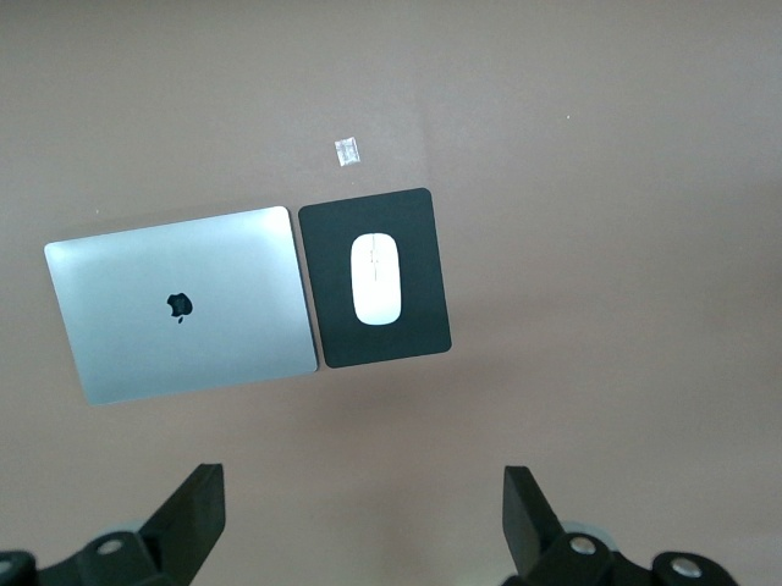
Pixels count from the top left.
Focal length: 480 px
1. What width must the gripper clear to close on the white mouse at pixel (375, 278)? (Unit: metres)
around 0.060 metres
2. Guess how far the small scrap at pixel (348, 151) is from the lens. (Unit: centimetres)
around 56.5 centimetres
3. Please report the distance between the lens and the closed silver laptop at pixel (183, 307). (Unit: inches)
around 23.1 inches
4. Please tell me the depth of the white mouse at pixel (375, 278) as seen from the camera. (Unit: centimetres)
around 57.5 centimetres
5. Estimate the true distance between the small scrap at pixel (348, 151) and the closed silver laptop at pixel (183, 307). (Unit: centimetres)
around 28.0 centimetres
